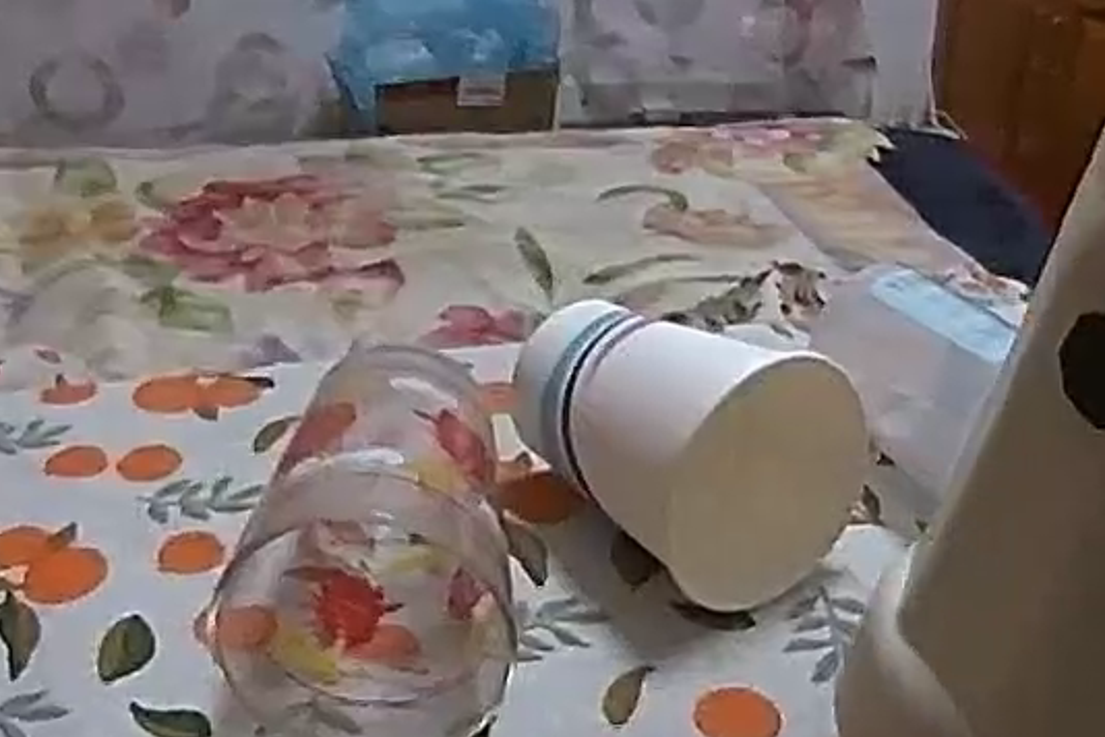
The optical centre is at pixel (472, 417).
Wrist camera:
Using a camera-centered coordinate system with x right, y down, z forward, where is the cream white cup, in millimetres? Answer: (61, 5, 305)
